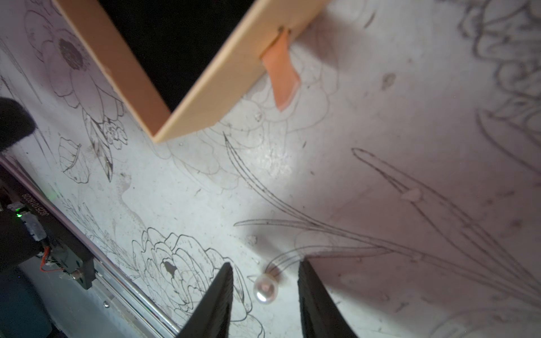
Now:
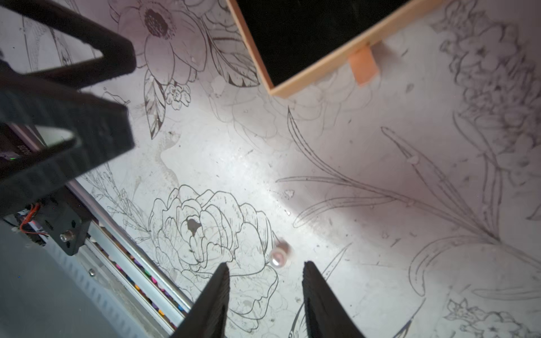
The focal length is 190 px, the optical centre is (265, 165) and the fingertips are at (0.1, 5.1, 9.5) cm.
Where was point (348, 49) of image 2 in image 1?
[232, 51]
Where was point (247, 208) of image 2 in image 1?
[213, 253]
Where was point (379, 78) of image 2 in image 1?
[336, 73]
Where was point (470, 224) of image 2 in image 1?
[529, 294]
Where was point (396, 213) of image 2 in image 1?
[396, 269]
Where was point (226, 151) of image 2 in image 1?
[176, 192]
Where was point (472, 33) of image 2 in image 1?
out of view
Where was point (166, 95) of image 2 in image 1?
[106, 134]
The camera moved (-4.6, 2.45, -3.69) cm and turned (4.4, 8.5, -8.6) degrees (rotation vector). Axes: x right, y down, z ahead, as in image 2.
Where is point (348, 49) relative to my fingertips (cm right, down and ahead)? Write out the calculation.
Match in image 1: (232, 51)
Lens distortion: small
Without the rotation = (232, 51) rotated by (-4.4, -8.5, 8.6) degrees = (221, 61)
Parallax in x = 221 − 348 = -127 px
Pixels from centre = 221 − 265 = -44 px
Depth = (focal length × move right − pixels from centre × move ahead) / parallax = (190 × (-4.6) − (-44) × (-3.69)) / (-127) = (-874 − 162.36) / (-127) = -1036.36 / (-127) = 8.2 cm
Right of the camera ≈ 3.6 cm
Down from the camera ≈ -4.7 cm
Offset = (right, down, depth) − fingertips = (3.6, -4.7, 8.2) − (0.1, 5.1, 9.5) = (3.5, -9.8, -1.3) cm
If I closed now, would that point be between the fingertips? no
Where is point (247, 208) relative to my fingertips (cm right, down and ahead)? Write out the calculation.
Match in image 1: (213, 253)
Lens distortion: small
Without the rotation = (213, 253) rotated by (-4.4, -8.5, 8.6) degrees = (163, 265)
Parallax in x = 163 − 247 = -84 px
Pixels from centre = 163 − 265 = -102 px
Depth = (focal length × move right − pixels from centre × move ahead) / parallax = (190 × (-4.6) − (-102) × (-3.69)) / (-84) = (-874 − 376.38) / (-84) = -1250.38 / (-84) = 14.9 cm
Right of the camera ≈ -1.4 cm
Down from the camera ≈ 3.1 cm
Offset = (right, down, depth) − fingertips = (-1.4, 3.1, 14.9) − (0.1, 5.1, 9.5) = (-1.5, -2.0, 5.4) cm
If I closed now, would that point be between the fingertips? no
